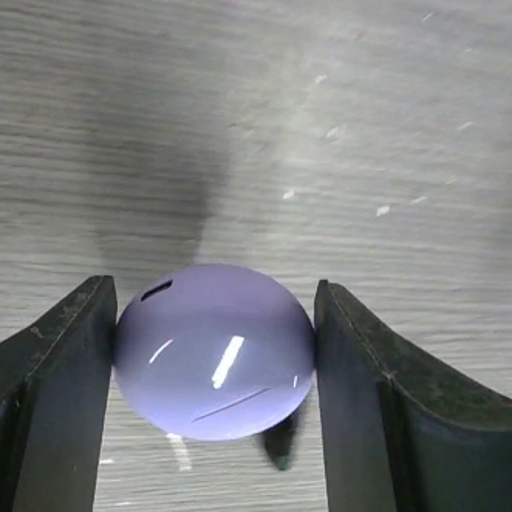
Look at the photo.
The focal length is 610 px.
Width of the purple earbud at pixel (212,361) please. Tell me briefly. About 46 mm, judging by the image.
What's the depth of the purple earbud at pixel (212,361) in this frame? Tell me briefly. Roughly 133 mm from the viewpoint.
